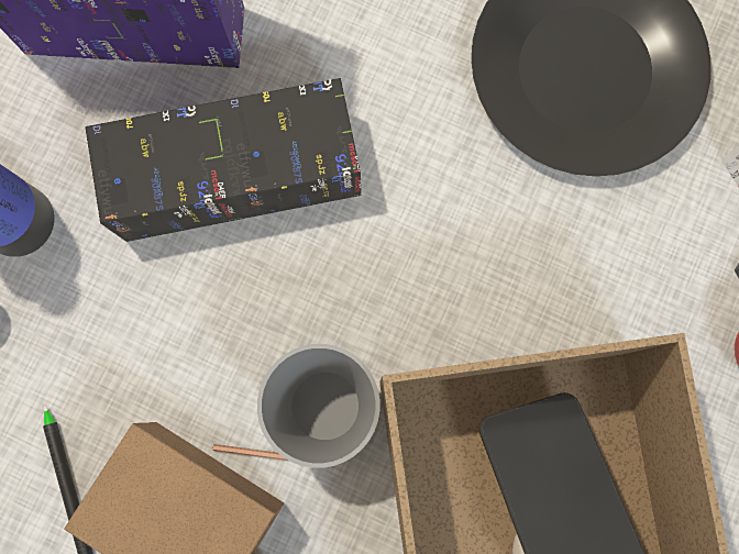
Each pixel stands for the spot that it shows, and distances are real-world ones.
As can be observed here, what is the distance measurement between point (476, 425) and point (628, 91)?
12.02 inches

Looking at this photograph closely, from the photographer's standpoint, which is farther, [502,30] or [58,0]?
[502,30]

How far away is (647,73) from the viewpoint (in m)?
0.69

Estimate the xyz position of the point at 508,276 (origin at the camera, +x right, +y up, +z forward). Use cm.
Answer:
(11.3, 0.0, 66.5)

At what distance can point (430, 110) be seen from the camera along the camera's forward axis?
2.256ft

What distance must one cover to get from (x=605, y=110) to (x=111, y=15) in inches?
15.67

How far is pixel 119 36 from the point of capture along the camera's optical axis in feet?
2.12

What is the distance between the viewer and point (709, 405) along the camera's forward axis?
2.128 feet

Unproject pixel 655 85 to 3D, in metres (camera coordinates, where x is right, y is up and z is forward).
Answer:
(0.240, 0.160, 0.686)

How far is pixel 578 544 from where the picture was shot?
1.832 ft

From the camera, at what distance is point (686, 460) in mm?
549

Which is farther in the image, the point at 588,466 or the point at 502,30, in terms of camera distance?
the point at 502,30

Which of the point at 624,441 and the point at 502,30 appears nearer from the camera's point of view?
the point at 624,441

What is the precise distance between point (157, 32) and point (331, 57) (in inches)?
5.66

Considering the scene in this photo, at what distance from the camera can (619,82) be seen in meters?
0.69

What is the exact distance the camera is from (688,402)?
1.746 feet

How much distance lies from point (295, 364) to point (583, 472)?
0.714ft
